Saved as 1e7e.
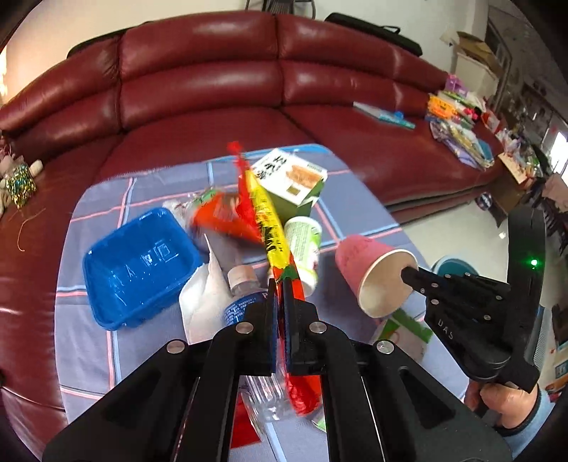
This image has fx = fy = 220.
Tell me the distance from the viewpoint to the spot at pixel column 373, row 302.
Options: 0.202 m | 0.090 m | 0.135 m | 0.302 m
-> 0.202 m
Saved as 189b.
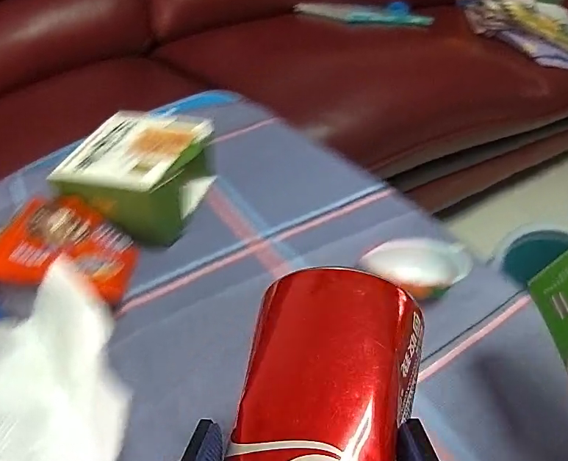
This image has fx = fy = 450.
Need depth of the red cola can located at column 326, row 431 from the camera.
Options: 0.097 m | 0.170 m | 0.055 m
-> 0.097 m
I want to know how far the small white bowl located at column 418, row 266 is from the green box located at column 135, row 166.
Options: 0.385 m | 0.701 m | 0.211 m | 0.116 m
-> 0.211 m
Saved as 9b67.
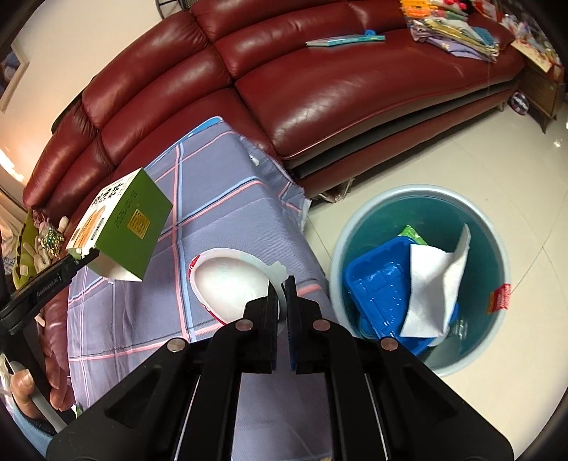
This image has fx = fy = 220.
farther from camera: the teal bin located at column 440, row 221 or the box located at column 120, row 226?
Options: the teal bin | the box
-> the teal bin
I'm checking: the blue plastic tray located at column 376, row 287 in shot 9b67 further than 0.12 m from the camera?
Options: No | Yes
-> Yes
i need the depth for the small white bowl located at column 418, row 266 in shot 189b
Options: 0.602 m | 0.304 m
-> 0.304 m
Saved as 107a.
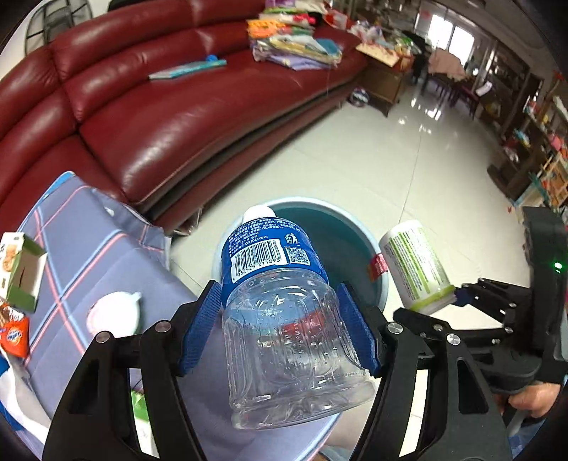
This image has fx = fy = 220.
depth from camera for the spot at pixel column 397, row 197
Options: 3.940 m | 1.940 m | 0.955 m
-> 0.955 m
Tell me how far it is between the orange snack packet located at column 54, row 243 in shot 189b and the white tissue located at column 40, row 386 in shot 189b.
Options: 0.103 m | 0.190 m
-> 0.103 m
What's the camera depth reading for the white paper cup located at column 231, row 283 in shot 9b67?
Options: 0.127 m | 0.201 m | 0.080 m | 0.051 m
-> 0.127 m
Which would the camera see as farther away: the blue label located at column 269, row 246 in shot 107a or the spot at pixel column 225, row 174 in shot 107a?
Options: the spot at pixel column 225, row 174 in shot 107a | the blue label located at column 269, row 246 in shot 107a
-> the spot at pixel column 225, row 174 in shot 107a
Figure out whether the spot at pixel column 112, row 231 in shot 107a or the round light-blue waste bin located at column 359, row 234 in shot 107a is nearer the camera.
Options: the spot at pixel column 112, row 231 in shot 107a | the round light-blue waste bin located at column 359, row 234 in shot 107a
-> the spot at pixel column 112, row 231 in shot 107a
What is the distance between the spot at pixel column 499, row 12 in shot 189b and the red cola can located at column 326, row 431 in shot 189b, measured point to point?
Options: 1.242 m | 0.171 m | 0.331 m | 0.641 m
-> 1.242 m
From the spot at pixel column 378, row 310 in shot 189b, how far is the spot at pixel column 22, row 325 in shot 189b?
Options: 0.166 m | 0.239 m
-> 0.239 m
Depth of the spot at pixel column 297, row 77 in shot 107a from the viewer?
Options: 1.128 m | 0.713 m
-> 0.713 m
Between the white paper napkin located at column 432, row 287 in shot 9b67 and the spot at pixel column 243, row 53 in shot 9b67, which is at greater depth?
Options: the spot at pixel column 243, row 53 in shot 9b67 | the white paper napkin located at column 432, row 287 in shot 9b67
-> the spot at pixel column 243, row 53 in shot 9b67
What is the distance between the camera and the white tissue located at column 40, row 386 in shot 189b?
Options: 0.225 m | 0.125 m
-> 0.225 m
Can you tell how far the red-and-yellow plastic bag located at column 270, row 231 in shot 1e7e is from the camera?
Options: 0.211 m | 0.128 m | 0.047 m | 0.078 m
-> 0.128 m
